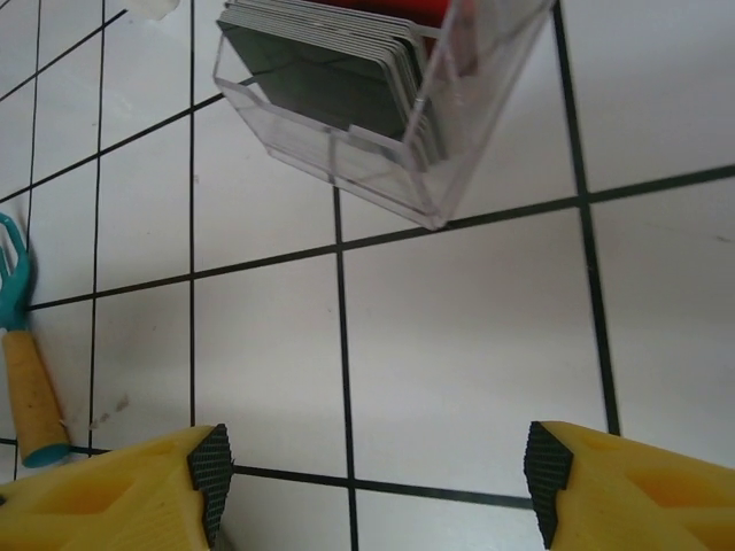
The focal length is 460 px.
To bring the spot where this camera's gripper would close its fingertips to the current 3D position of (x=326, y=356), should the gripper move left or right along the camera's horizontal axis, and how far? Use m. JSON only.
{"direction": "left", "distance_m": 0.020}

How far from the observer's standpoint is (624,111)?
148 mm

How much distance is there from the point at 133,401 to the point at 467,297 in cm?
21.3

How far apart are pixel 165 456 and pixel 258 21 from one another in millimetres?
146

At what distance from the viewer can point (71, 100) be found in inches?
13.63

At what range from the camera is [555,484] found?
79 mm

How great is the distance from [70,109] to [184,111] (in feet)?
0.468

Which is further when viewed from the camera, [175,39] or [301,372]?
[175,39]

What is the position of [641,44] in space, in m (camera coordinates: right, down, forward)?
(0.090, -0.077, 0.147)

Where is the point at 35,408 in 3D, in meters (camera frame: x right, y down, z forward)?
(-0.219, 0.084, 0.296)

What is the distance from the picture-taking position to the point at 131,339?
27.6cm

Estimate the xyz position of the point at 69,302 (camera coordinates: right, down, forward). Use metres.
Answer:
(-0.211, 0.016, 0.318)

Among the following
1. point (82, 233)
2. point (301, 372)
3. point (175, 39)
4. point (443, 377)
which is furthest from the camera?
point (82, 233)

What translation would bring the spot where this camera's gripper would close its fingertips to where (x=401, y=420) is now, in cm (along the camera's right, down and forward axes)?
(1.1, 2.1, 8.5)

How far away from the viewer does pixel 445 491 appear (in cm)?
16.7

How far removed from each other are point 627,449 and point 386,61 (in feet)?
0.371

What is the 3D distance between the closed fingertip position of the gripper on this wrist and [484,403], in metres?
0.081

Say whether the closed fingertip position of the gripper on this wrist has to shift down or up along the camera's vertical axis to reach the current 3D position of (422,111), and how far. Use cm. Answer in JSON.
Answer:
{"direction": "up", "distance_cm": 8.5}

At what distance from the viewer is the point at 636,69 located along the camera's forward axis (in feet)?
0.483

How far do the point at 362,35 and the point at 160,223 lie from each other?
188mm

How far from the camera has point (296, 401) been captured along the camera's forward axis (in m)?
0.206

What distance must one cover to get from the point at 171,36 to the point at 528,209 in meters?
0.255

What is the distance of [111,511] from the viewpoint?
0.061 m

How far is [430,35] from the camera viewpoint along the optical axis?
13.0 centimetres

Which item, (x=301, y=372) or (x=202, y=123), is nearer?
(x=301, y=372)

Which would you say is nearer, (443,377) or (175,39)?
(443,377)

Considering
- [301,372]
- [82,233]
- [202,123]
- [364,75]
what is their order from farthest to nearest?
[82,233] → [202,123] → [301,372] → [364,75]
